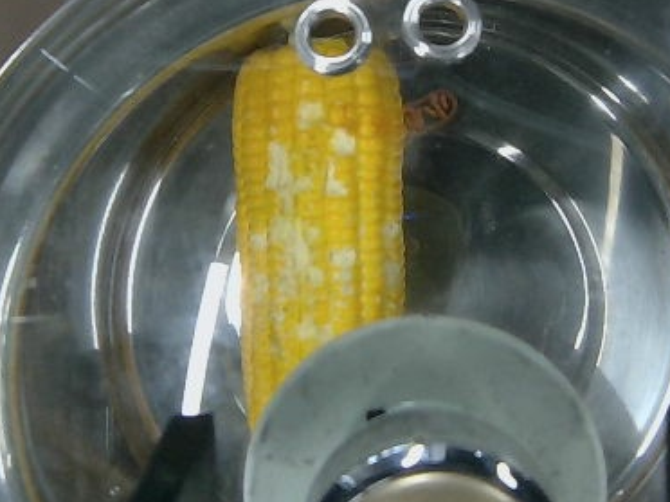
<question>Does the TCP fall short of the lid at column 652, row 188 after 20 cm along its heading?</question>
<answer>no</answer>
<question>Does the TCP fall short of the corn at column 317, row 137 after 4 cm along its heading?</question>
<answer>yes</answer>
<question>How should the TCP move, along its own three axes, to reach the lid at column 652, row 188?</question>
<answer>You'd move 7.4 cm to the right, 2.9 cm up and 10.4 cm forward.</answer>
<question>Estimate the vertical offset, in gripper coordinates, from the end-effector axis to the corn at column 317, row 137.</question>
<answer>Move the gripper 4.8 cm up.</answer>
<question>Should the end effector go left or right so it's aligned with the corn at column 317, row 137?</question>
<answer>The answer is left.</answer>
